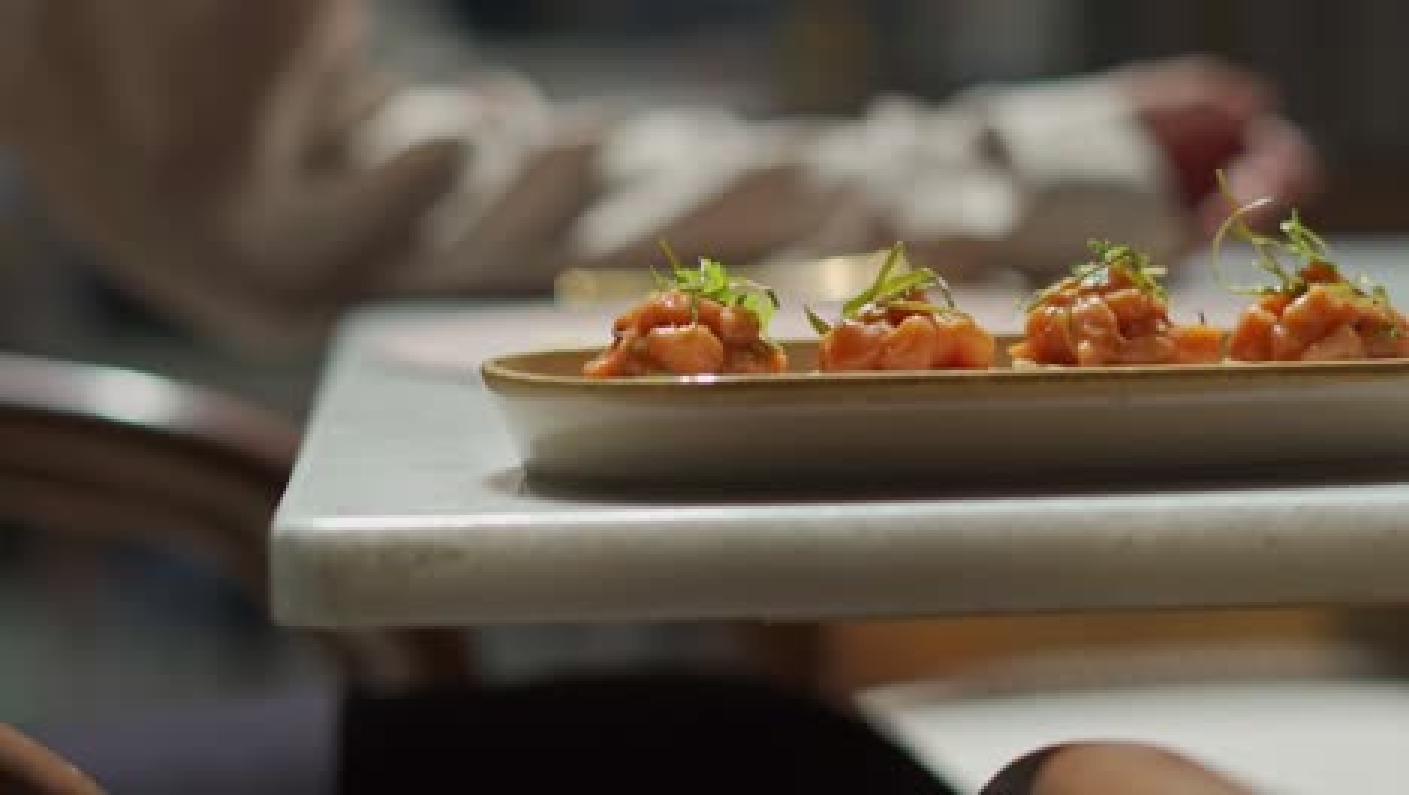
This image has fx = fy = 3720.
[INFO] the tomato appetizer at (693, 329) len (centimeters): 4.9
[INFO] the tomato appetizer at (693, 329) z distance from camera (centimeters): 92.6
[INFO] physical length of the appetizer portion at (1112, 317) (centimeters): 5.0
